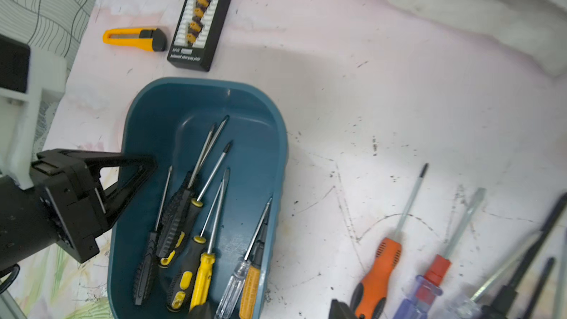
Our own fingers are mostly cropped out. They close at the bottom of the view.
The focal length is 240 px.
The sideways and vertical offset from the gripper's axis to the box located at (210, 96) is 5.9 centimeters left and 5.1 centimeters up.
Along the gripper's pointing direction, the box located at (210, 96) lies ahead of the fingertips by 19.0 centimeters.
